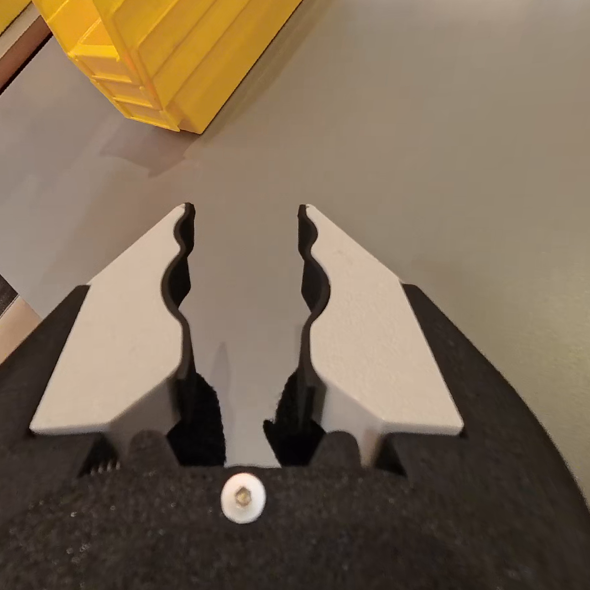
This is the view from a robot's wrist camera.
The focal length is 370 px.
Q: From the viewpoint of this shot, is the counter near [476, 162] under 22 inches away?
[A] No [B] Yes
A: [B] Yes
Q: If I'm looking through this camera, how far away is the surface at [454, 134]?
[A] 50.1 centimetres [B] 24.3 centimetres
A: [B] 24.3 centimetres
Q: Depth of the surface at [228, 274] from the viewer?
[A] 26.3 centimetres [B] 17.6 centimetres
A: [A] 26.3 centimetres
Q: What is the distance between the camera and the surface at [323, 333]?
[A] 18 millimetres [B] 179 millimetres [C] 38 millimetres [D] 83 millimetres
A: [D] 83 millimetres
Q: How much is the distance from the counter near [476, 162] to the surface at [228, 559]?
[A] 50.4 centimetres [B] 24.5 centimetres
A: [B] 24.5 centimetres
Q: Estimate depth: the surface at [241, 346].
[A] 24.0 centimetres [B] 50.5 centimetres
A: [A] 24.0 centimetres
